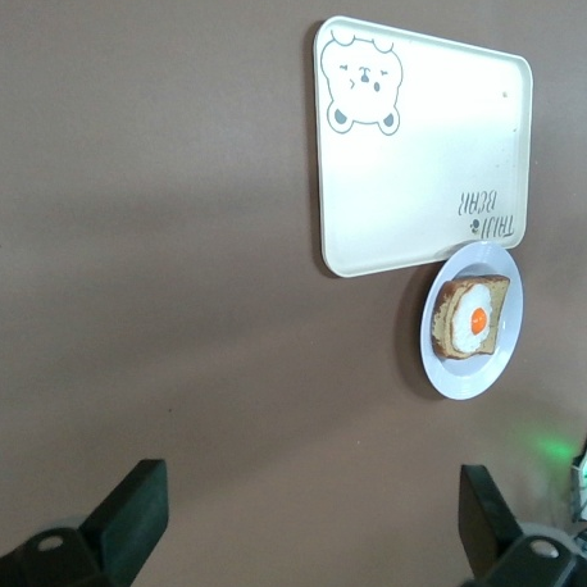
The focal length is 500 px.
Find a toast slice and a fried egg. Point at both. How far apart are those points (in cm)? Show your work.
Toast slice: pixel (453, 290), depth ≈ 61.9 cm
Fried egg: pixel (473, 314), depth ≈ 64.1 cm
Difference across the image ≈ 4.4 cm
Depth difference = 64.1 - 61.9 = 2.2 cm
Straight-line distance = sqrt(difference across the image^2 + depth difference^2) = sqrt(4.4^2 + 2.2^2) = 4.9 cm
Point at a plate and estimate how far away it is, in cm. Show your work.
Location: (459, 380)
Opposite edges: (446, 396), (496, 245)
Size in the image = sqrt((496 - 446)^2 + (396 - 245)^2) = 159 px
True size ≈ 21.9 cm
Distance = focal length * true size / size in the image = 500 * 21.9 / 159 = 68.9 cm
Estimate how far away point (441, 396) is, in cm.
70.9
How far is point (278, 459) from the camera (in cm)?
54.9
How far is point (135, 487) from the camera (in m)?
0.130
